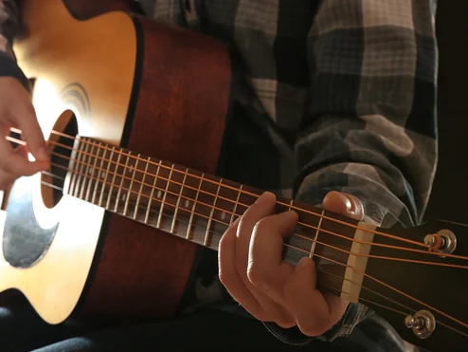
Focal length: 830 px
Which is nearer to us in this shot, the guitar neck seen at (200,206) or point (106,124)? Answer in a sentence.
Of the guitar neck seen at (200,206) and point (106,124), the shallower in depth is the guitar neck seen at (200,206).
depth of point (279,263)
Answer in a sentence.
The distance from the camera to point (279,263) is 683mm.
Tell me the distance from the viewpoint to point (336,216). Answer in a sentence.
The distance between the lens and point (336,216) is 669mm.
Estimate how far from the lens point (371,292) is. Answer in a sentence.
From the lens, point (371,292) is about 651mm away.
